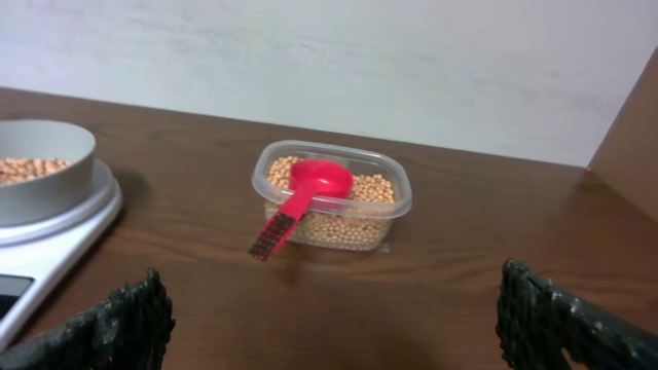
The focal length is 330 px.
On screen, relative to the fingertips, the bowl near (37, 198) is higher.
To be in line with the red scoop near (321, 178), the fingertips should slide 0.6 centimeters to the left.
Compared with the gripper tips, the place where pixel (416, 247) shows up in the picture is higher.
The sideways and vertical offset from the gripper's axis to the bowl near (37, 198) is 22.1 centimeters to the left and 4.5 centimeters down.
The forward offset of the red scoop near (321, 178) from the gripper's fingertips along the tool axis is 24.9 centimeters.
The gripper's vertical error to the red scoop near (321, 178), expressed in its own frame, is 7.0 centimeters down.
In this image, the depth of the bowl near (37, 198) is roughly 25.3 centimeters.
